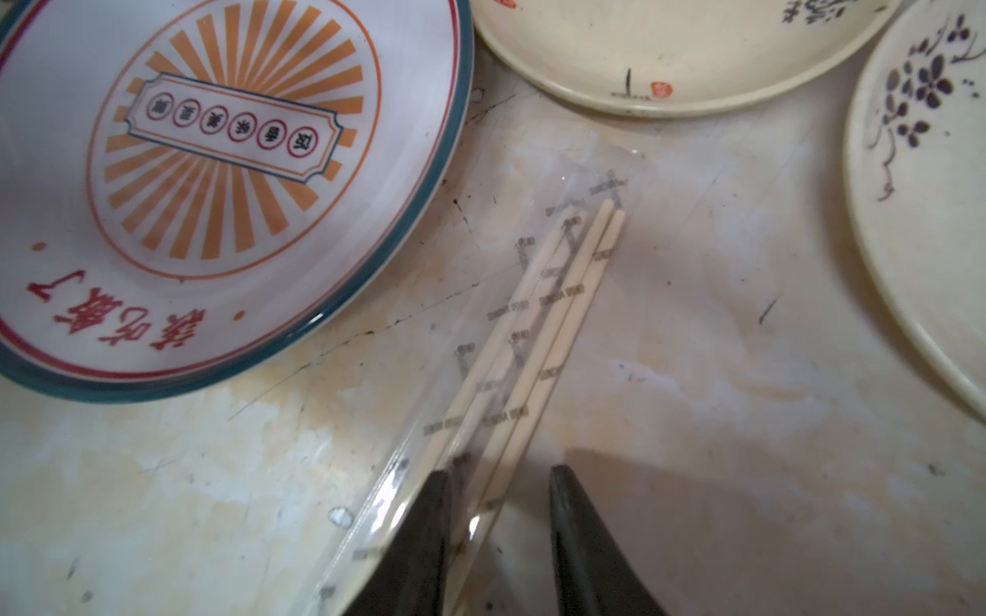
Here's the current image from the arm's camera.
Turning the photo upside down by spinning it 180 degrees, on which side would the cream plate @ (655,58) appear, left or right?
Left
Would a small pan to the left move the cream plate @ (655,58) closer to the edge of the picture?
Yes
